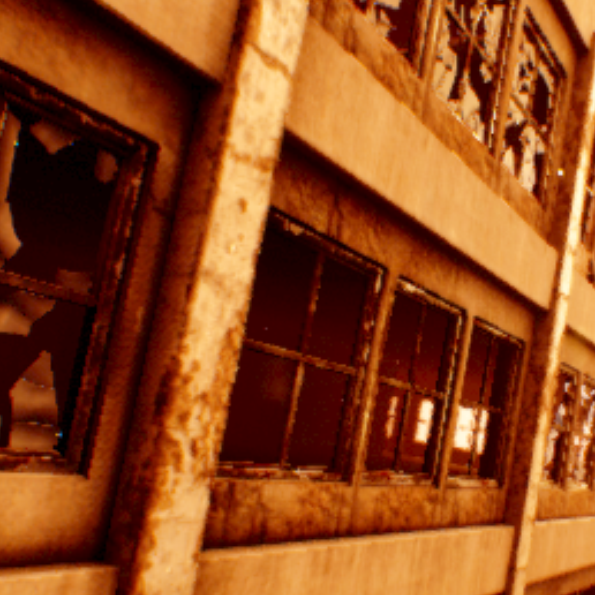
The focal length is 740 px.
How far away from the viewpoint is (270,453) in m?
14.2

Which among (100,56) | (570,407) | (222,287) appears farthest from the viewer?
(570,407)

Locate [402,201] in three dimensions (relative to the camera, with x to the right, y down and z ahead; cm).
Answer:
(76, -66, 519)

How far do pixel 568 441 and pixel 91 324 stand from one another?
7.21 meters

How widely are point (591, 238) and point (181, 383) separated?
7.17 meters

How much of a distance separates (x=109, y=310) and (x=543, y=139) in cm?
568

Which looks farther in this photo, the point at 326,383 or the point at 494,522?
the point at 326,383

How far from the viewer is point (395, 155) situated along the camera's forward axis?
5094 millimetres

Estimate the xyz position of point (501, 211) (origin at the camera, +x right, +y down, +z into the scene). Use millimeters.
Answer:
(1861, -773, 6514)

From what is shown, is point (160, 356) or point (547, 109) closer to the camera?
point (160, 356)

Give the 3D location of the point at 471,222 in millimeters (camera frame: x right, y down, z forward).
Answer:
(1473, -616, 6058)

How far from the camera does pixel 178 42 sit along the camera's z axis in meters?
3.64

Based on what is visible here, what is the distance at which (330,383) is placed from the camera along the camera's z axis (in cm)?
1767

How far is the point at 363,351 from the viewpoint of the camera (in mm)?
5252

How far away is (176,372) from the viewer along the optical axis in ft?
11.9

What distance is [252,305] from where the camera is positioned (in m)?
14.2

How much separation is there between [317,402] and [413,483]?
1140 centimetres

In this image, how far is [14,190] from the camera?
8.59 metres

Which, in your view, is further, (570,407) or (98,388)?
(570,407)

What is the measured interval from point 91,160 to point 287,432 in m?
3.26

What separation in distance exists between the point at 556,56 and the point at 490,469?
4432 millimetres

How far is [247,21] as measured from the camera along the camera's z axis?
3.87 meters

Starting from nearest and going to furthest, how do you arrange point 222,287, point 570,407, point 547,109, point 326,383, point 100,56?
1. point 100,56
2. point 222,287
3. point 547,109
4. point 570,407
5. point 326,383
